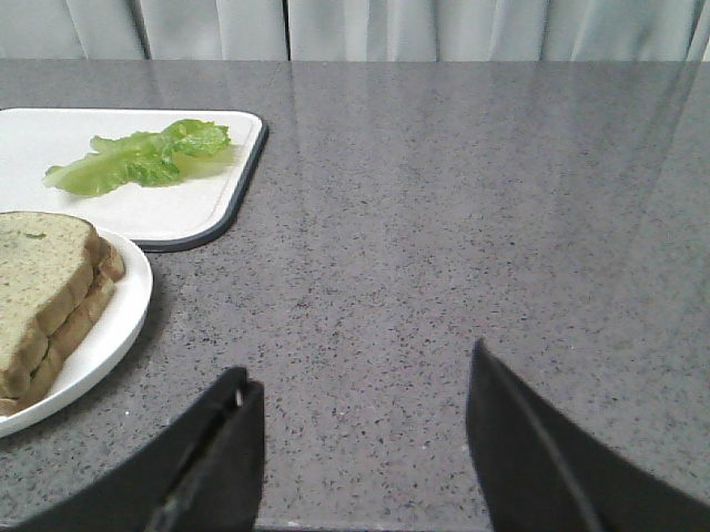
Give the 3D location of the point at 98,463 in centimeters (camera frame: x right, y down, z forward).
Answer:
(-12.6, 10.5, 27.3)

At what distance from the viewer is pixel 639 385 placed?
30.8 cm

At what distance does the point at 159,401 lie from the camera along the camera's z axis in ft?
0.992

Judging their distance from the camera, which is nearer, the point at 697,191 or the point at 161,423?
the point at 161,423

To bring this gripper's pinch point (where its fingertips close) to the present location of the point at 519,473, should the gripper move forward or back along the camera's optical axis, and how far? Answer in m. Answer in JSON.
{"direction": "back", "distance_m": 0.032}

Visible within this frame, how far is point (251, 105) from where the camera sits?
0.631 metres

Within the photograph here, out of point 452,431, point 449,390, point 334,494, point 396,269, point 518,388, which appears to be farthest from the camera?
point 396,269

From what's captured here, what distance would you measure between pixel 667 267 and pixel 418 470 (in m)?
0.245

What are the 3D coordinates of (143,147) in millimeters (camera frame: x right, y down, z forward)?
(-186, -94, 491)

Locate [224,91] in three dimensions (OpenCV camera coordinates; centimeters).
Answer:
(-15.4, -19.6, 66.5)

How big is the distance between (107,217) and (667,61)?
0.723m

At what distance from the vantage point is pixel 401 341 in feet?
1.100

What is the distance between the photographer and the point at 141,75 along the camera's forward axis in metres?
0.705

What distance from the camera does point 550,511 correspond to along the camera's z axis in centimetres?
7.2

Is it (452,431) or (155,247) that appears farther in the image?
(155,247)

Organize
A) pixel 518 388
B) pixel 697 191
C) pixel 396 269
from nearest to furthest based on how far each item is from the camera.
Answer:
1. pixel 518 388
2. pixel 396 269
3. pixel 697 191

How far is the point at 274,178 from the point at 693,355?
0.346 m

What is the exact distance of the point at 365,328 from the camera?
0.345 m

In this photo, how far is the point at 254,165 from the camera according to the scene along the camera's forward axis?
20.23 inches

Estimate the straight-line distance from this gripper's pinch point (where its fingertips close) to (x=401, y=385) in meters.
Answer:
0.199

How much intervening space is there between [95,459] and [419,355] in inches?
7.13

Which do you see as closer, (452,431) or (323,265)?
(452,431)

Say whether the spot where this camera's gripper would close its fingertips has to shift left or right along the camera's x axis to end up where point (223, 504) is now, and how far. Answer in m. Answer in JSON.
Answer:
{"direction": "left", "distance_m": 0.024}

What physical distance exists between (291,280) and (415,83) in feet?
1.293

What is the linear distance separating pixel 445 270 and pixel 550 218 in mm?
113

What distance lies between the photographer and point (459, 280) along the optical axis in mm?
381

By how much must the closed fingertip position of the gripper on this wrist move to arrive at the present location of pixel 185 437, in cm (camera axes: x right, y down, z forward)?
(-2.9, -0.4, -3.2)
